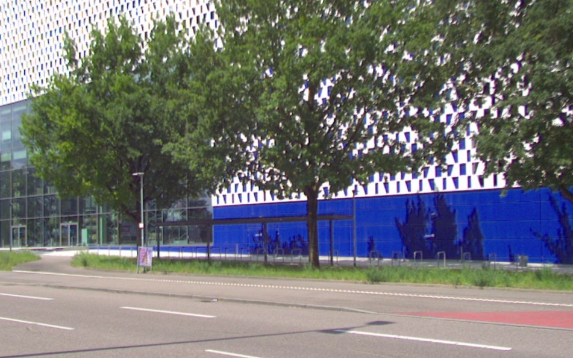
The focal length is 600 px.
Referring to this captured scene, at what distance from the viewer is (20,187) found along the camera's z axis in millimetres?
75295

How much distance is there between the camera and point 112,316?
491 inches

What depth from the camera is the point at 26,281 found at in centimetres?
2446

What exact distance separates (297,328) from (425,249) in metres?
29.1

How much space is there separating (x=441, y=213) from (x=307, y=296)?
22894 millimetres

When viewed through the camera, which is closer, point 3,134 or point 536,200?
point 536,200

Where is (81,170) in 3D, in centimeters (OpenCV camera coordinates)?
(-1133, -50, 3225)

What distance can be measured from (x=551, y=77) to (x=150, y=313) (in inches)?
525

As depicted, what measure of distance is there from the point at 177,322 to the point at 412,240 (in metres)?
29.3

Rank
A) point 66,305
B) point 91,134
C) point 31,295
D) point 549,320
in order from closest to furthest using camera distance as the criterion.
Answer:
point 549,320, point 66,305, point 31,295, point 91,134

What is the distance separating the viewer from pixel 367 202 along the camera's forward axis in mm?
40991

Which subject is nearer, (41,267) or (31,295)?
(31,295)

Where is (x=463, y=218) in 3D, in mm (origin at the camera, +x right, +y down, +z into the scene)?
(10462, 2395, 37977)

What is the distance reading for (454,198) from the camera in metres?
38.4

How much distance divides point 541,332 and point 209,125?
17.3 meters

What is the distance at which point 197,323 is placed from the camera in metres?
11.5

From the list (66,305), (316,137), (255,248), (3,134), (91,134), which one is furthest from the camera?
(3,134)

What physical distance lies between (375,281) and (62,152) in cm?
1715

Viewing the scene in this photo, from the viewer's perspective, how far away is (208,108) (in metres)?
25.1

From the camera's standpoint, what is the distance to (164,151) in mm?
29281

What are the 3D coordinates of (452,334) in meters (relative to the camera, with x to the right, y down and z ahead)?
(2.87, 2.66, 10.86)

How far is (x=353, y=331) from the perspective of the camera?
10901 millimetres

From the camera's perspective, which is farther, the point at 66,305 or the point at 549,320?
the point at 66,305
